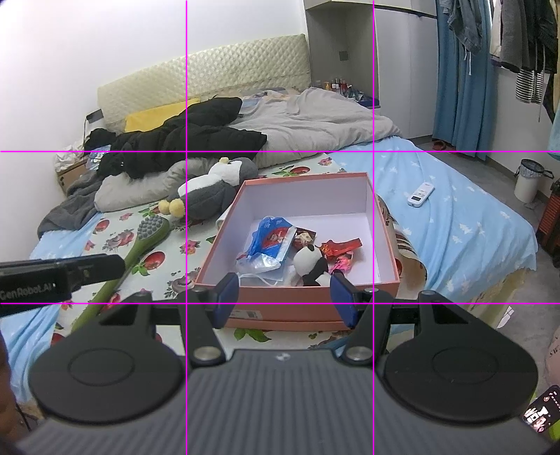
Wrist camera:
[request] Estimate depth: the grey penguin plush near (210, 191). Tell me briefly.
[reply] About 0.693 meters from the camera.
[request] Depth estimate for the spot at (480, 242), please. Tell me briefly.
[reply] Depth: 0.499 meters.
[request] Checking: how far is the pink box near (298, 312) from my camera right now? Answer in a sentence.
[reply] I'd estimate 0.383 meters.
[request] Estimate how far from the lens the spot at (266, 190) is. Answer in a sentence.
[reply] It's about 0.652 meters away.
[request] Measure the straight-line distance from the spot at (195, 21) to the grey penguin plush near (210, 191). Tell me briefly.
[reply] 1.863 meters
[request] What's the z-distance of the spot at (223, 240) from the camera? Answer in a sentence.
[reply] Its depth is about 0.508 meters.
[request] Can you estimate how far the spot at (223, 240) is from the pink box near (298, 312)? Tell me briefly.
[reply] About 0.214 meters.
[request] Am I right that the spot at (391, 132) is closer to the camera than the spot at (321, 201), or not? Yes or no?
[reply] no
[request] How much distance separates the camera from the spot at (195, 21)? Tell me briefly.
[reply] Estimated at 1.604 meters.
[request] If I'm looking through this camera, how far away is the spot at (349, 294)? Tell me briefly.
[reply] Maybe 0.102 meters.
